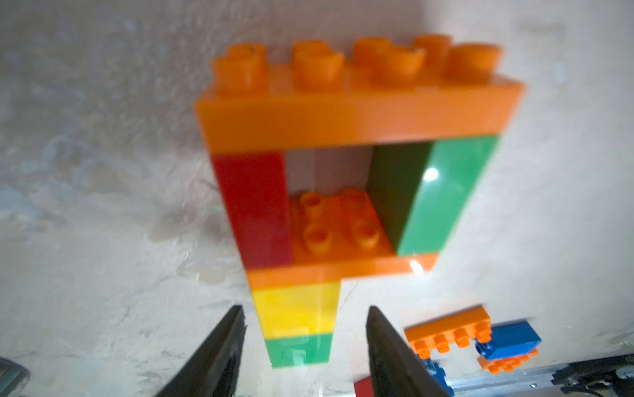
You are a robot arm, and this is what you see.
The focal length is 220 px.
Would moving the dark blue lego brick seen at (516,338) a bit to the left, as the camera sees it, bring it sideways closer to the green brick seen at (298,350)?

yes

If the arm must stay on the far side of the orange brick seen at (465,326) from the green brick seen at (298,350), which side of the orange brick seen at (465,326) should it be on, right or left?

right

Sorting objects by depth in ascending order, with depth measured from the camera, which comes first, the dark blue lego brick seen at (516,338) or the green brick seen at (298,350)?

the green brick

